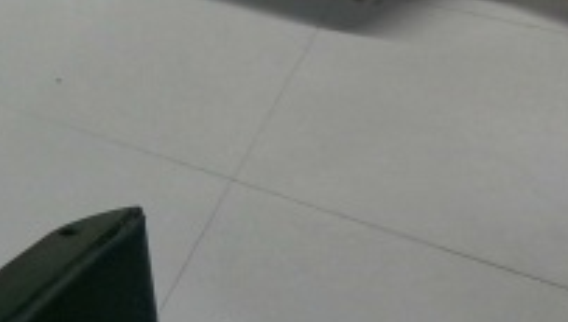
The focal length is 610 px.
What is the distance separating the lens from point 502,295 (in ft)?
0.559

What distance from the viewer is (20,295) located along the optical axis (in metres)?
0.072

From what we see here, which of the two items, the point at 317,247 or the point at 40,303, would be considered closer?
the point at 40,303

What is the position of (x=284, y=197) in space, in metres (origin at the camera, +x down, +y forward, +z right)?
(0.012, 0.208, 0.001)

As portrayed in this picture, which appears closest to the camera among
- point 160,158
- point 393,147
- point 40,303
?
point 40,303

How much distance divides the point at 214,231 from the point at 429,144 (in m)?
0.078

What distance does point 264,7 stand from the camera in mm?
254

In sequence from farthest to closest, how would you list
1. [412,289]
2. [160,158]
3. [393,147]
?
[160,158] > [393,147] > [412,289]

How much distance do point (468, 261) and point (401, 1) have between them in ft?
0.361

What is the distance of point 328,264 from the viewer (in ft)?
0.628

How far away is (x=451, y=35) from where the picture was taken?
222mm

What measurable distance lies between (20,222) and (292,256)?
0.334 feet

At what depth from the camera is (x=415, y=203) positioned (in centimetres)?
19.3

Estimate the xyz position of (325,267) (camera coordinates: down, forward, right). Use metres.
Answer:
(0.034, 0.191, 0.014)

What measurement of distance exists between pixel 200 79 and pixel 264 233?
7.3 centimetres

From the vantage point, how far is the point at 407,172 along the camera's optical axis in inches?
7.86

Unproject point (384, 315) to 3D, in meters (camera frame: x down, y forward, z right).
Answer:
(0.046, 0.178, 0.030)

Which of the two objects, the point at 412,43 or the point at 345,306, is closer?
the point at 345,306

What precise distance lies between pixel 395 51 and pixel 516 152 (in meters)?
0.061

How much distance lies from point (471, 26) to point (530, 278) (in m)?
0.100

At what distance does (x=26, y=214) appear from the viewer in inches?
9.24

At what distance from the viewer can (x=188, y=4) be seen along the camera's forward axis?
0.875 feet

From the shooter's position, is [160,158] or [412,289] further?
[160,158]
